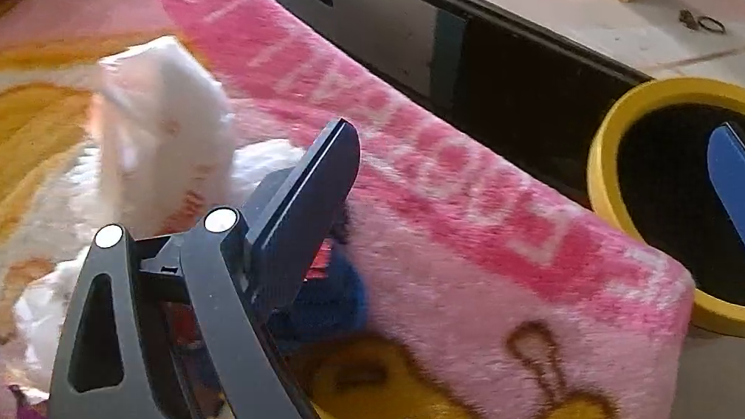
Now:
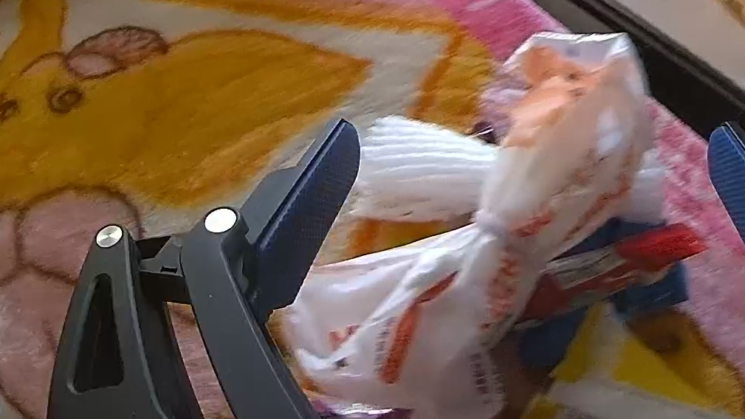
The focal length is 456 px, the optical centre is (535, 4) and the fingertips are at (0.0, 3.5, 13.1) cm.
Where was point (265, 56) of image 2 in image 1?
[36, 105]
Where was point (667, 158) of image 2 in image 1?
[388, 151]
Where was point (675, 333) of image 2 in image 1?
[381, 362]
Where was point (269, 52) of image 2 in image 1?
[40, 101]
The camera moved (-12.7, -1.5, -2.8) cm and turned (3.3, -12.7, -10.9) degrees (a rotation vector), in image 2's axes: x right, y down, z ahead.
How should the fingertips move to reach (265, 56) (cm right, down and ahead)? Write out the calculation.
In image 1: (36, 105)
Lens distortion: too large to triangulate
Depth: about 24.1 cm
Right of the camera: about -16.5 cm
Down from the camera: about 3.2 cm
From the fingertips = (right, down, depth) - fingertips = (-16.5, 3.2, 24.1) - (0.0, 3.5, 13.1) = (-16.5, -0.3, 11.0) cm
Between the fingers? no
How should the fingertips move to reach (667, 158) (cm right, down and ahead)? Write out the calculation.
In image 1: (388, 151)
Lens distortion: too large to triangulate
Depth: about 26.9 cm
Right of the camera: about 8.3 cm
Down from the camera: about 9.8 cm
From the fingertips = (right, down, depth) - fingertips = (8.3, 9.8, 26.9) - (0.0, 3.5, 13.1) = (8.3, 6.3, 13.8) cm
Between the fingers? no
